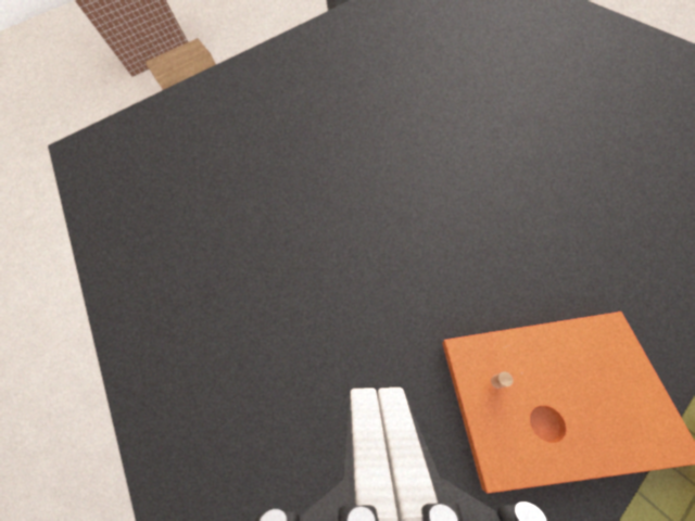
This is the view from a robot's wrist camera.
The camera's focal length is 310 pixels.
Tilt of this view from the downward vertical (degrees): 27 deg
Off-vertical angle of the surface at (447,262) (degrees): 90 deg
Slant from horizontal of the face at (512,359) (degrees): 0 deg
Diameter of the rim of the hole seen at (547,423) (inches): 1 in
